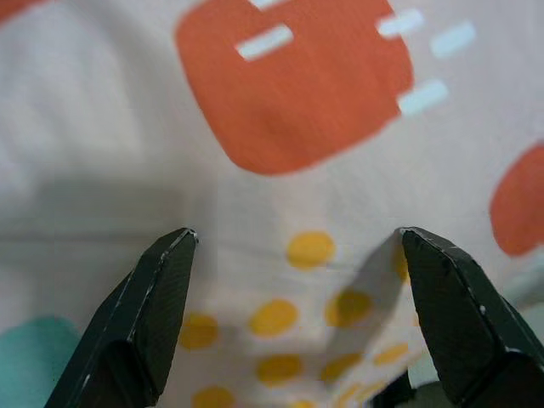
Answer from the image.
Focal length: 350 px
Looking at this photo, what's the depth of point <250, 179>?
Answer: 0.103 m
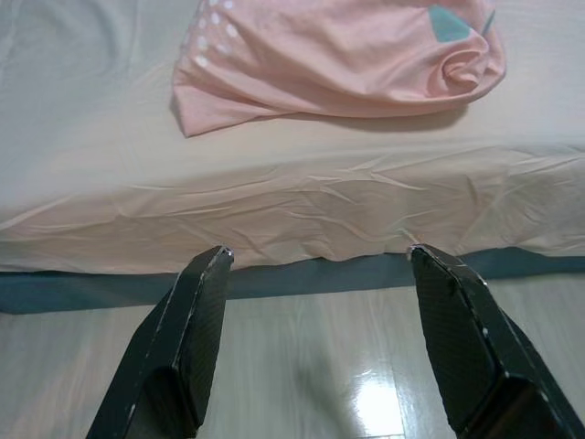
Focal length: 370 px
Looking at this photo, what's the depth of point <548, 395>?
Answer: 0.062 m
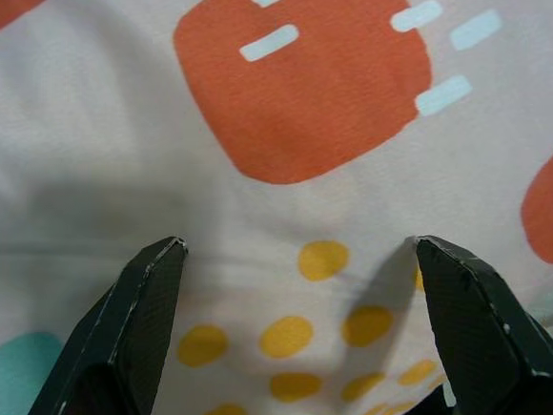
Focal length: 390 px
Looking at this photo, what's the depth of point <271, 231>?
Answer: 0.114 m
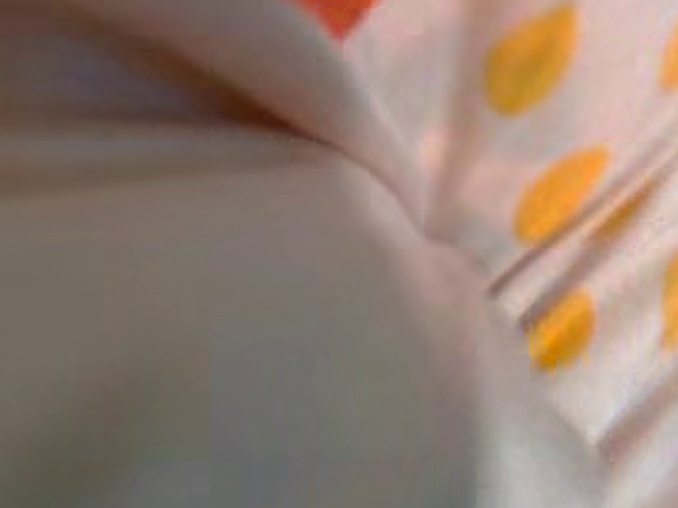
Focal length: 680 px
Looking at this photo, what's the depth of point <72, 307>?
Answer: 0.072 m
